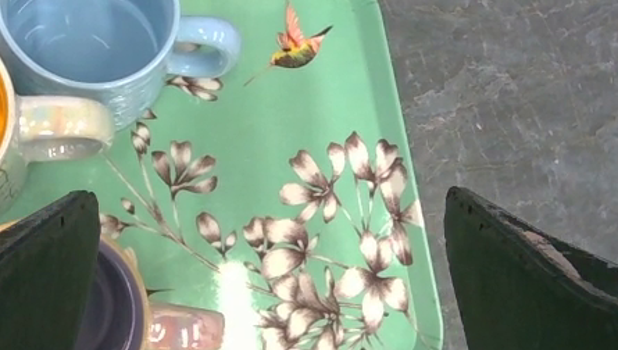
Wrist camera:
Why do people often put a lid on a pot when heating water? A lid keeps heat in, so the water boils sooner.
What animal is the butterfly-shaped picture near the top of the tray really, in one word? Bird
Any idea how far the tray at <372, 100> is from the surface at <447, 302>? 155 mm
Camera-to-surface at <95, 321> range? 250 mm
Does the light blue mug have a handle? Yes, it does.
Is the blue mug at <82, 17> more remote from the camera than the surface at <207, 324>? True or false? true
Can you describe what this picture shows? Several mugs sit on a green decorated tray on a grey surface, with dark gripper fingers at both sides.
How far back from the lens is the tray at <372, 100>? 442 mm
